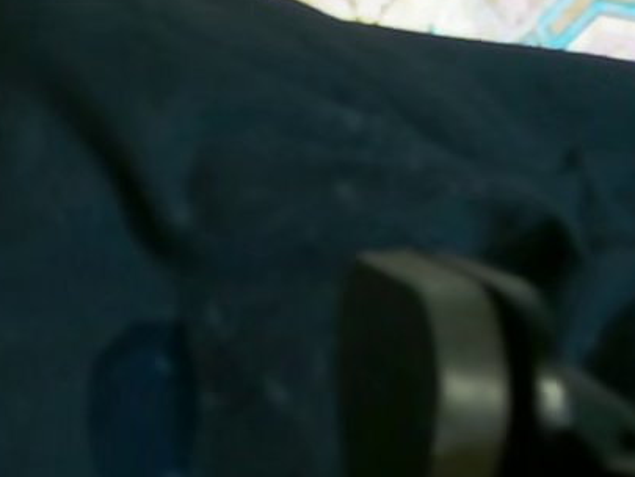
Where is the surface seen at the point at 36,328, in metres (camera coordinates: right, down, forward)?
(-0.056, 0.017, 0.163)

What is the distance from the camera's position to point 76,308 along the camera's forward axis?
0.167 metres

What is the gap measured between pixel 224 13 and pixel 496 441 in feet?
0.438

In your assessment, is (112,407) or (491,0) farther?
(491,0)

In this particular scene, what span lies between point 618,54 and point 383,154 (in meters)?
0.092

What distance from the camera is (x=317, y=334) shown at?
7.24 inches

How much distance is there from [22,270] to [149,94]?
4.3 cm

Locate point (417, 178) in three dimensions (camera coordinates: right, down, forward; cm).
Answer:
(2.1, -1.3, 19.9)

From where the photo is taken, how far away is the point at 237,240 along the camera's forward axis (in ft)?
0.587

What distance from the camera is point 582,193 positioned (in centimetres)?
22.3

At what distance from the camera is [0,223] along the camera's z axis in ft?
0.529

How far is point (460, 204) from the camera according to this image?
0.203m

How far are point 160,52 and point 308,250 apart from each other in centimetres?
5.0

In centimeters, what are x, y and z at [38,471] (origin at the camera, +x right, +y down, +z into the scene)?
(-5.5, 4.6, 15.9)

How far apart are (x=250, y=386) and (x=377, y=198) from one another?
0.050 metres

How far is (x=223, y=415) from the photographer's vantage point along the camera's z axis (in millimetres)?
176

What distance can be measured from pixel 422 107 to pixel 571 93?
0.048m

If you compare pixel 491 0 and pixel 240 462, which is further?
pixel 491 0

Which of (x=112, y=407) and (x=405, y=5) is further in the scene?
(x=405, y=5)

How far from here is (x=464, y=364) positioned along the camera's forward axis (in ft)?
0.276

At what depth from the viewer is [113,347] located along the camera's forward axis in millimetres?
170
